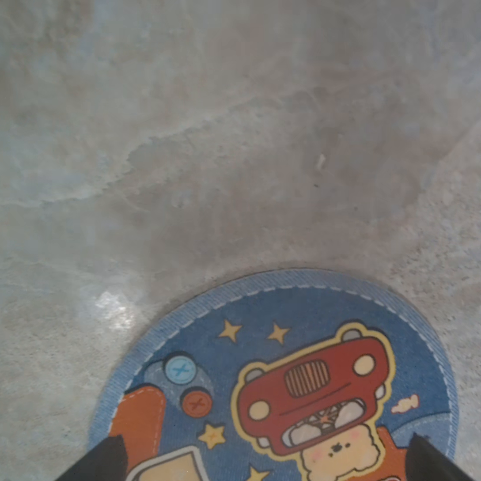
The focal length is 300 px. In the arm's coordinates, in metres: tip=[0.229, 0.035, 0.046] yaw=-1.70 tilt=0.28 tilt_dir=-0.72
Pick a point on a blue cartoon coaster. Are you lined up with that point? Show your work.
Blue cartoon coaster: pixel (281, 403)
Going straight down, the gripper lands at: (257, 370)
Offset right in the image ≈ 0.011 m
Offset up in the image ≈ -0.017 m
Image right, in the arm's axes = (cos(yaw), sin(yaw)) = (cos(-1.70), sin(-1.70)) = (-0.129, -0.992)
Image up, in the arm's axes = (-sin(yaw), cos(yaw)) = (0.992, -0.129)
Move = offset right × image right + offset up × image up = 0.011 × (-0.129, -0.992) + (-0.017) × (0.992, -0.129) = (-0.018, -0.009) m
Goal = tip + move = (0.229, 0.035) + (-0.018, -0.009) = (0.211, 0.026) m
Length of the move = √((-0.018)² + (-0.009)²) = 0.02012 m
Lined up (within 0.02 m)? 0.02012 ≥ 0.02, so no
